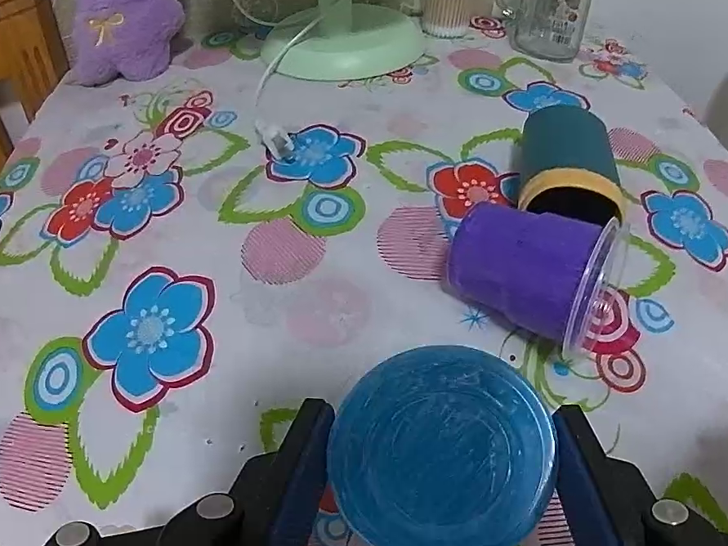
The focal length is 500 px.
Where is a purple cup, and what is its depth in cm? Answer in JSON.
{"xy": [533, 268], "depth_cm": 22.9}
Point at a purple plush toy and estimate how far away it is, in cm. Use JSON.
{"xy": [128, 14], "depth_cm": 38.6}
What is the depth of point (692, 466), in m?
0.225
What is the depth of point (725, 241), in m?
0.340
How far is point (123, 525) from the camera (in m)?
0.183
